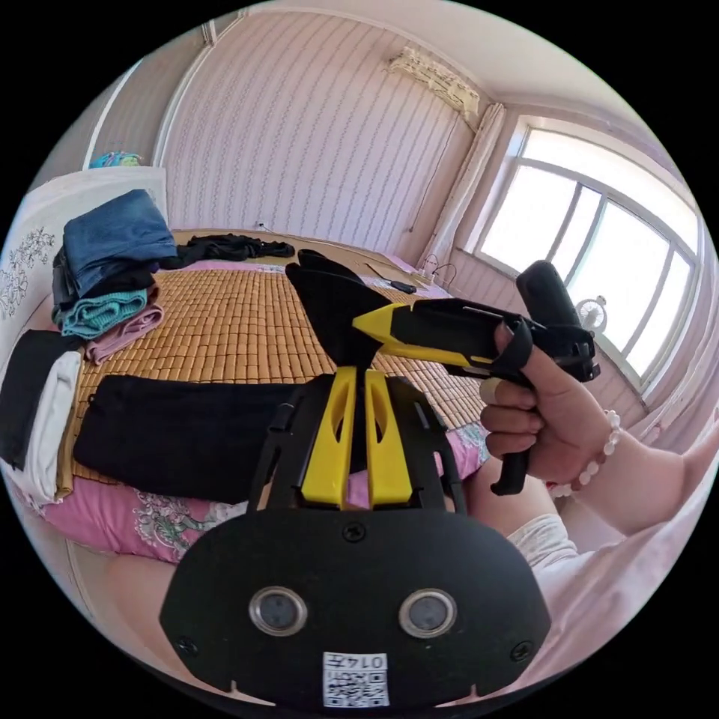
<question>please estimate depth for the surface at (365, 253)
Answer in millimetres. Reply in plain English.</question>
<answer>The range from the camera to the surface at (365, 253) is 2200 mm.</answer>
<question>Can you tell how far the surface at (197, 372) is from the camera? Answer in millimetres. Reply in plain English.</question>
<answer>Seen from the camera, the surface at (197, 372) lies at a depth of 448 mm.</answer>
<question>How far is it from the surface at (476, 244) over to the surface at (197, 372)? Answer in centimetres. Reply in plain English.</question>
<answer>The surface at (476, 244) and the surface at (197, 372) are 329.4 cm apart.</answer>
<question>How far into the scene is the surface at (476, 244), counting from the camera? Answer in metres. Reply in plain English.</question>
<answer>The surface at (476, 244) appears at a camera distance of 2.400 m.</answer>
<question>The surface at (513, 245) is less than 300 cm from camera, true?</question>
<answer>yes</answer>
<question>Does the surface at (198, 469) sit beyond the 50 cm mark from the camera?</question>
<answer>no</answer>
